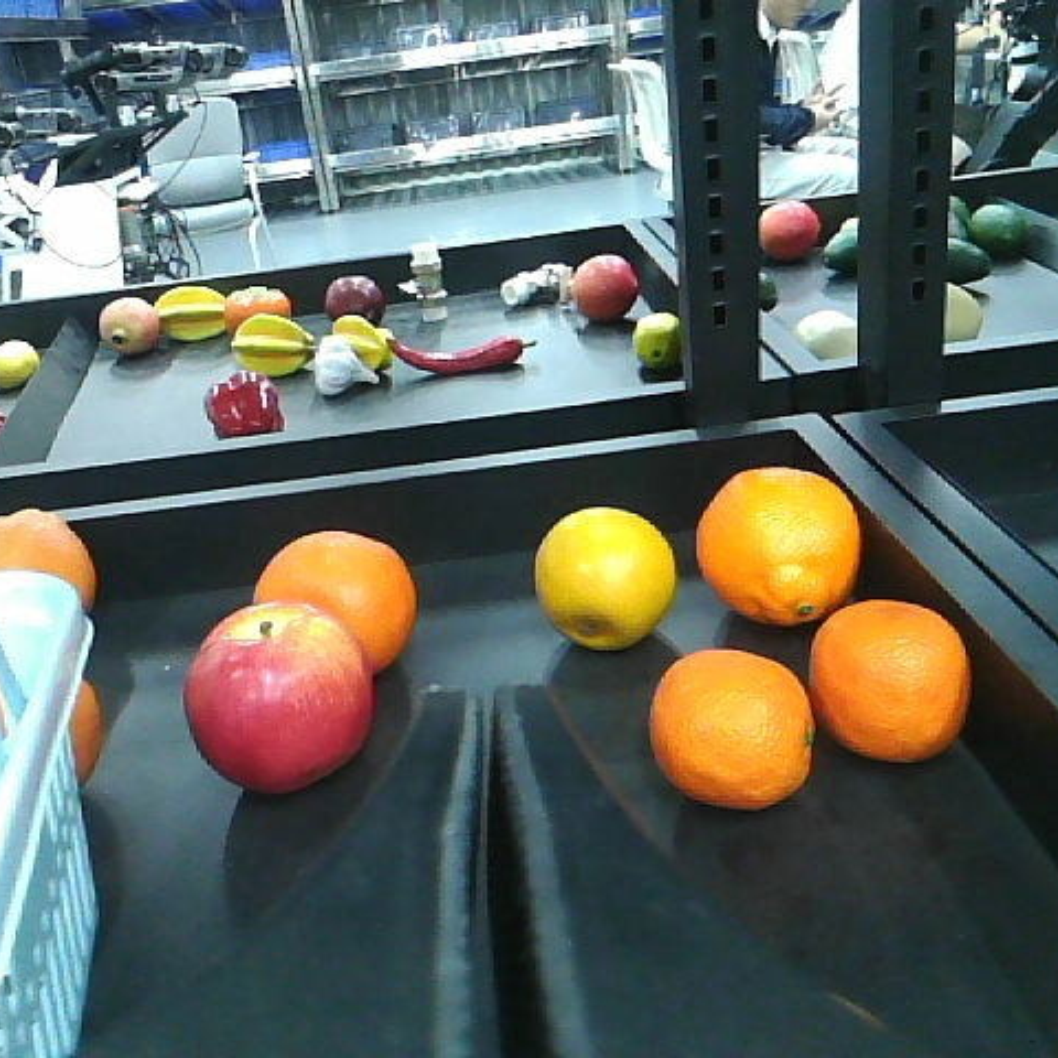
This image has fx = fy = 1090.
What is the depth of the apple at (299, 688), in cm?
52.8
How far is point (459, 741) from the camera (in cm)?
10.0
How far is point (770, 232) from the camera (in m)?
1.44
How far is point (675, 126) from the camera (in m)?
0.72
